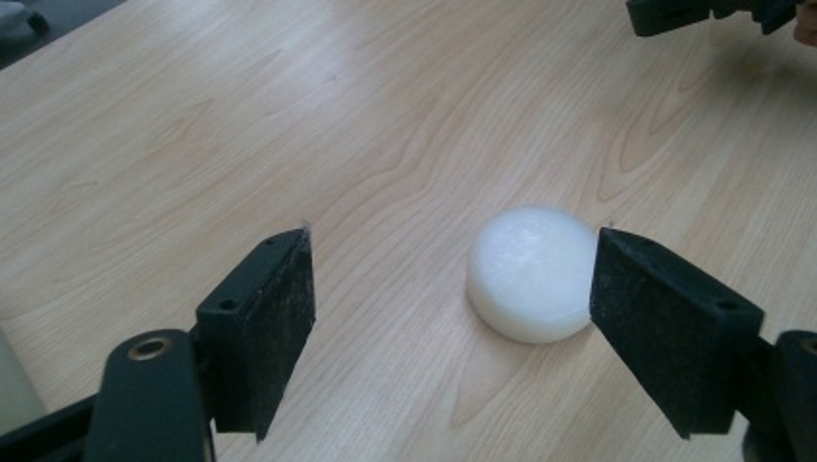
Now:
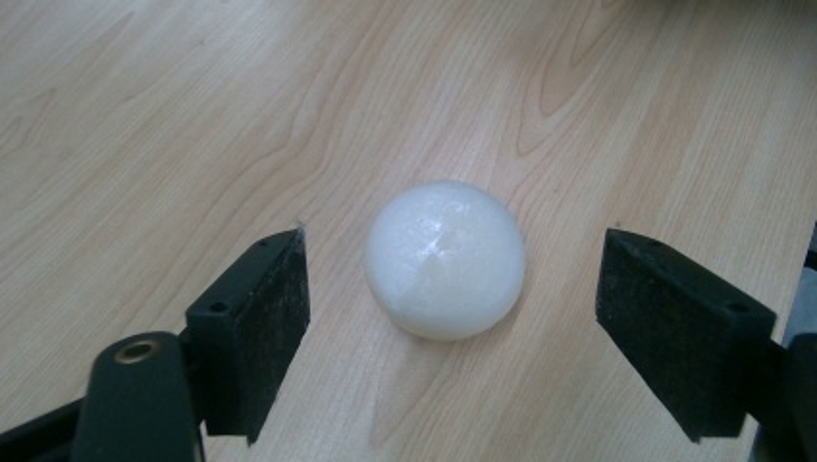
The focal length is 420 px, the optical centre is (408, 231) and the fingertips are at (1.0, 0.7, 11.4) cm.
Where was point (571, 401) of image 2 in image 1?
[637, 415]
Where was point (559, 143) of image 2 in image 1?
[636, 195]
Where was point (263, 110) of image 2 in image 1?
[380, 136]
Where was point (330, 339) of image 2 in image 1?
[423, 329]
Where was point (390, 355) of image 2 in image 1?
[475, 349]
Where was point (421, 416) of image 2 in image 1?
[498, 407]
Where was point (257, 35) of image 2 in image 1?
[380, 78]
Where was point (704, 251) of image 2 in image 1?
[768, 303]
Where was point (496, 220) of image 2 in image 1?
[586, 241]
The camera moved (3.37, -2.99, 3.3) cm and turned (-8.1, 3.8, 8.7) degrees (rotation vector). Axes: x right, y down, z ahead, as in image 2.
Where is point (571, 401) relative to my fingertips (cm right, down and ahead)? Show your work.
In image 1: (637, 415)
Lens distortion: small
Without the rotation = (637, 415) rotated by (8.1, -3.8, -8.7) degrees = (612, 312)
Parallax in y = 312 - 401 = -89 px
Pixels from centre = 312 - 231 = 81 px
Depth = (focal length · move down - pixels from centre · move ahead) / parallax = (420 · (-2.99) - 81 · 3.3) / (-89) = (-1255.8 - 267.3) / (-89) = -1523.1 / (-89) = 17.1 cm
Right of the camera = (x - centre x) · depth / focal length = (571 - 408) · 17.1 / 420 = 6.6 cm
Down from the camera = (y - centre y) · depth / focal length = (401 - 231) · 17.1 / 420 = 6.9 cm
From the fingertips = (right, down, depth) - fingertips = (6.6, 6.9, 17.1) - (1.0, 0.7, 11.4) = (5.6, 6.2, 5.7) cm
Between the fingers? no
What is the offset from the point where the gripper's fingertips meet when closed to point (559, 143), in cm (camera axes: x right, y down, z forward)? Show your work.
In image 1: (636, 195)
Lens distortion: small
Without the rotation = (636, 195) rotated by (8.1, -3.8, -8.7) degrees = (595, 104)
Parallax in y = 104 - 143 = -39 px
Pixels from centre = 104 - 231 = -127 px
Depth = (focal length · move down - pixels from centre · move ahead) / parallax = (420 · (-2.99) - (-127) · 3.3) / (-39) = (-1255.8 - (-419.1)) / (-39) = -836.7 / (-39) = 21.5 cm
Right of the camera = (x - centre x) · depth / focal length = (559 - 408) · 21.5 / 420 = 7.7 cm
Down from the camera = (y - centre y) · depth / focal length = (143 - 231) · 21.5 / 420 = -4.5 cm
From the fingertips = (right, down, depth) - fingertips = (7.7, -4.5, 21.5) - (1.0, 0.7, 11.4) = (6.7, -5.2, 10.1) cm
Between the fingers? no
